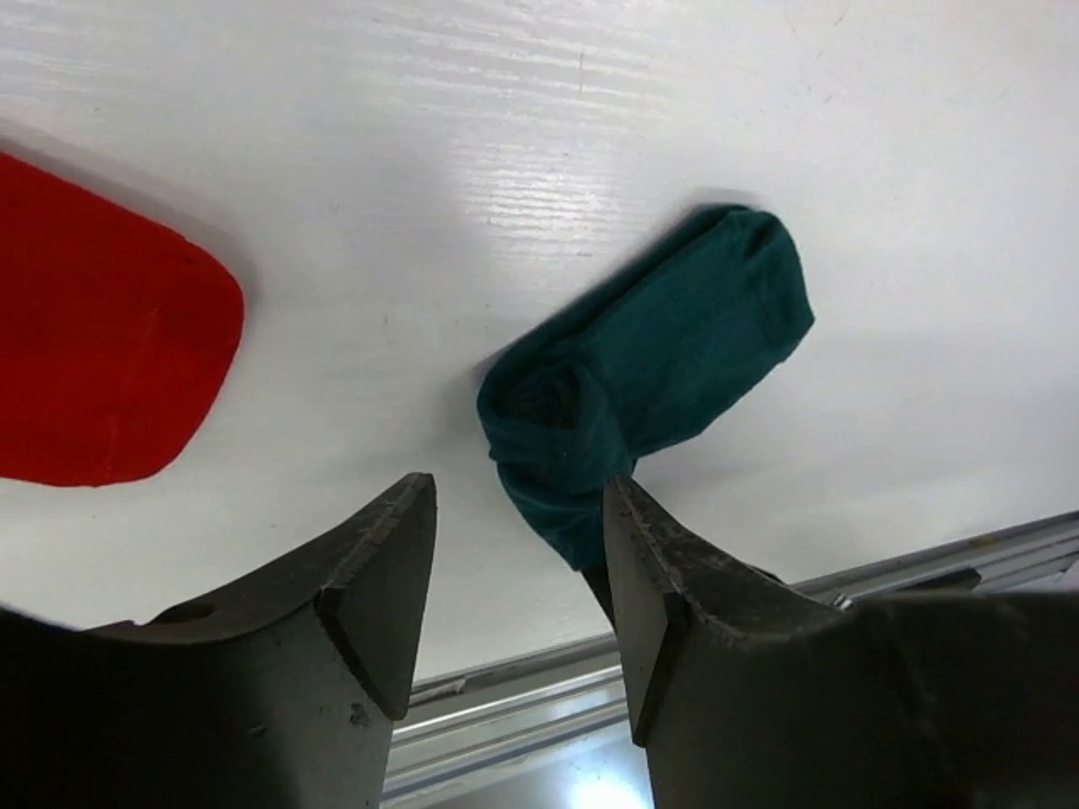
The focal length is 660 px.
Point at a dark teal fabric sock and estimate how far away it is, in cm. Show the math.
Location: (638, 366)
Edge pixels: (515, 503), (769, 215)
Size in pixels = √((769 - 515)² + (503 - 215)²) = 384 px
Real size ≈ 13.0 cm
Distance = focal length × real size / size in pixels = 660 × 13.0 / 384 = 22.3 cm
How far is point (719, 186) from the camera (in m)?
0.214
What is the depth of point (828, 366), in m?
0.298
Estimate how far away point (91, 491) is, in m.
0.185
